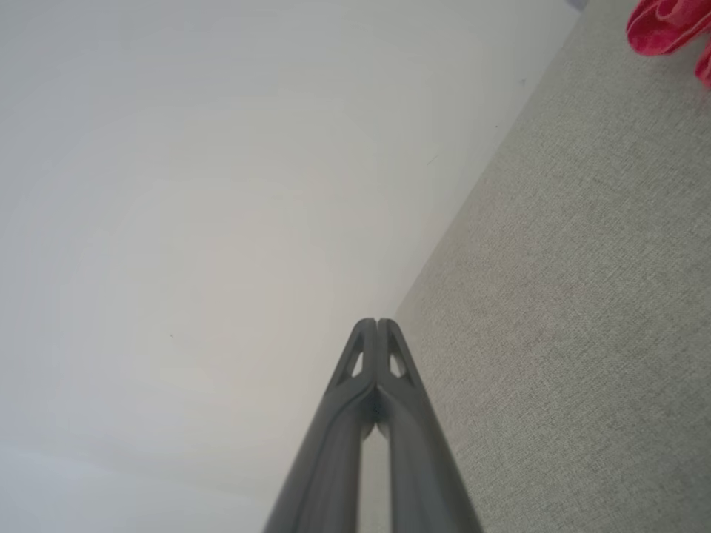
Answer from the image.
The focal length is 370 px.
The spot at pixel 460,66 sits 0.497 meters from the camera.
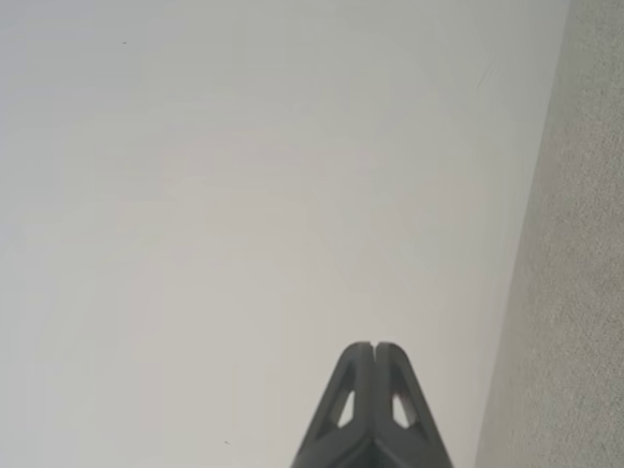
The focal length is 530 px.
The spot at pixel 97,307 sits 0.626 meters from the camera.
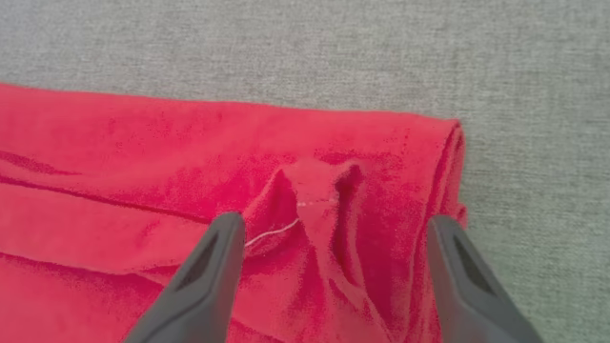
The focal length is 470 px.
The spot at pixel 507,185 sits 0.142 meters from the camera.
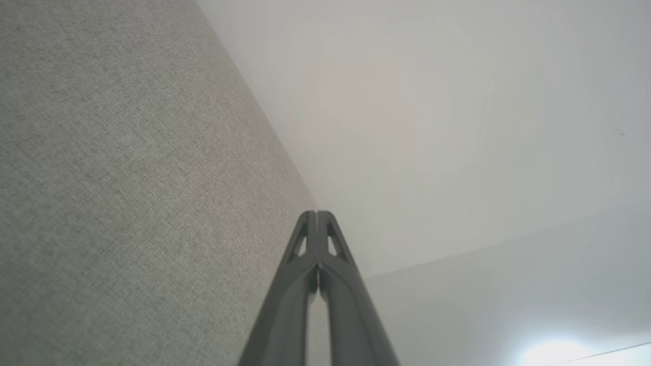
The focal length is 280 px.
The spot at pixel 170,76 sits 0.245 meters from the camera.
